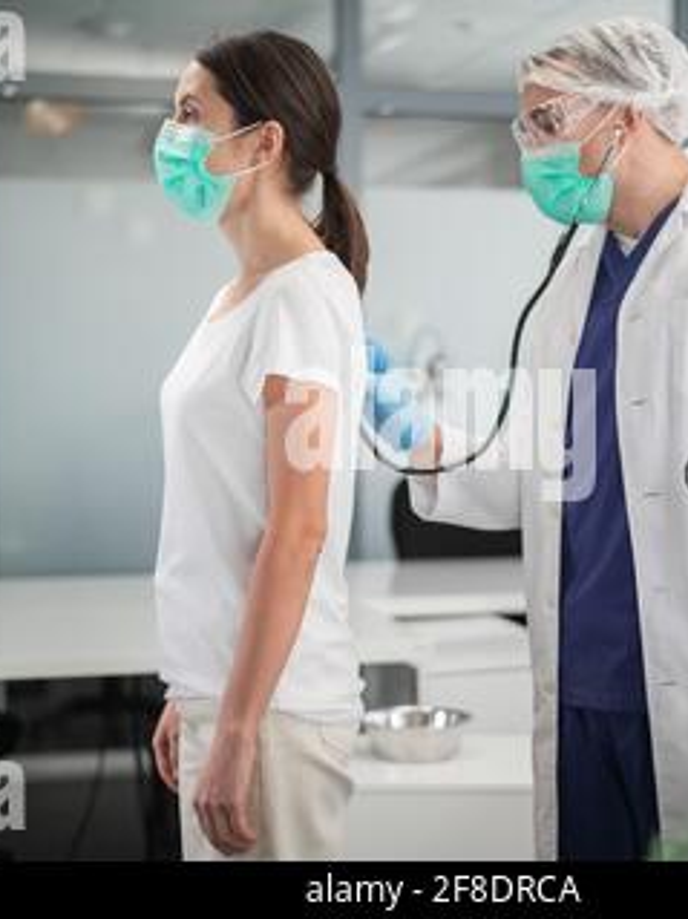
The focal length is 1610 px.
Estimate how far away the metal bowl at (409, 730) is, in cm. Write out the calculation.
Edges: (361, 722), (469, 721)
Physical size ≈ 13.3 cm
Size in pixels = √((469 − 361)² + (722 − 721)²) = 108 px
Distance = focal length × physical size / size in pixels = 1610 × 13.3 / 108 = 198.3 cm
